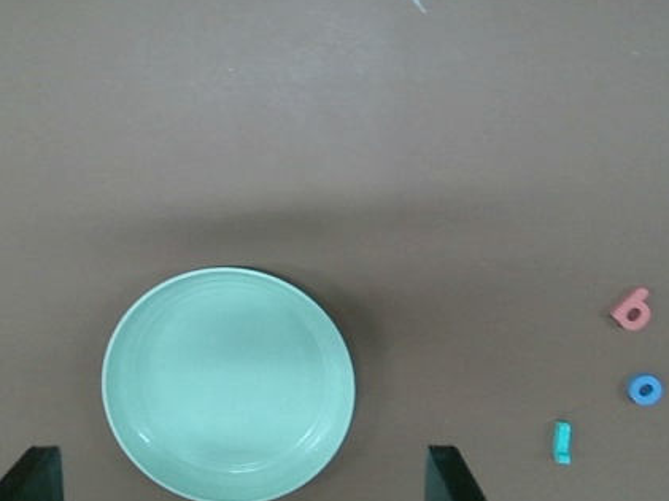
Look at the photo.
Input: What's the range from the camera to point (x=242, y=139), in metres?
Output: roughly 0.466 metres
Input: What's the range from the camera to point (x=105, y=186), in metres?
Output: roughly 0.468 metres
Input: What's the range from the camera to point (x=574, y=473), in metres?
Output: roughly 0.535 metres
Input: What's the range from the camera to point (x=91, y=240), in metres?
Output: roughly 0.476 metres
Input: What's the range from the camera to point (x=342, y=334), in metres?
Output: roughly 0.501 metres
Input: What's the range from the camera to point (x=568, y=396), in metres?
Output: roughly 0.521 metres
